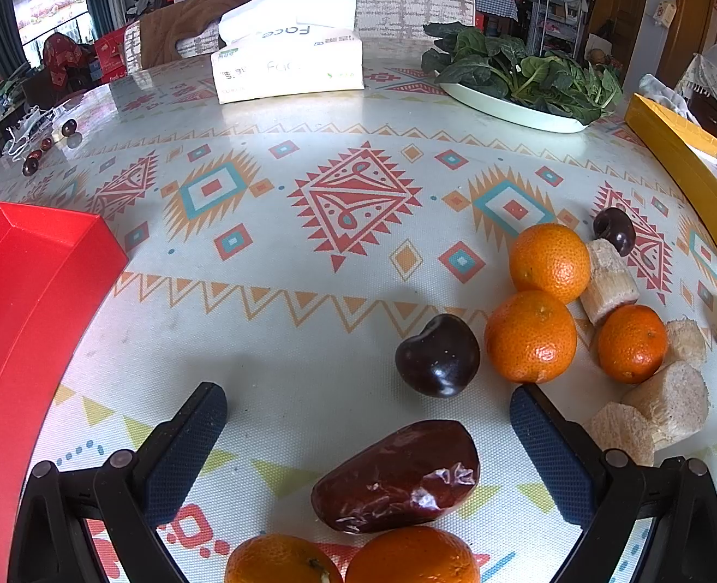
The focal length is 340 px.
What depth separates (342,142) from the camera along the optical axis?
0.214 m

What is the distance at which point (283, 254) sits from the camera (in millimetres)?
155

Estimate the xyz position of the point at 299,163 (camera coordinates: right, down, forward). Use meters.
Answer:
(-0.038, -0.081, 0.201)

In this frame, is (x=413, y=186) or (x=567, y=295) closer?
(x=567, y=295)

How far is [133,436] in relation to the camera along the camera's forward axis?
10.4cm

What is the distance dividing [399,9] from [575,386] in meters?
0.806

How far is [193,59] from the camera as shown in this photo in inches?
17.38

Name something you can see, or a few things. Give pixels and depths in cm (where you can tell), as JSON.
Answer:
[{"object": "red tray", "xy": [15, 313]}, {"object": "tissue box", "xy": [288, 59], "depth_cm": 23.8}, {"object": "brown-red date", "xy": [398, 475], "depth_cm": 7.4}, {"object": "dark plum", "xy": [439, 355], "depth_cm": 10.0}]

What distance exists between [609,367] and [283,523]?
0.437ft

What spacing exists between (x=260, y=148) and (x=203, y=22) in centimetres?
71.0

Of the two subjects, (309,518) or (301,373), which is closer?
(309,518)

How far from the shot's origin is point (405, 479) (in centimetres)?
7.4

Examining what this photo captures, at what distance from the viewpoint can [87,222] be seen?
0.422 ft

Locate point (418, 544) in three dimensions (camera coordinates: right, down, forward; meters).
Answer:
(0.014, 0.062, 0.064)

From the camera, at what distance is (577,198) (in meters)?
0.181

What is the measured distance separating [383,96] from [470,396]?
0.857 ft

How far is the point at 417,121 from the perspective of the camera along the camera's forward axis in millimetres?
235
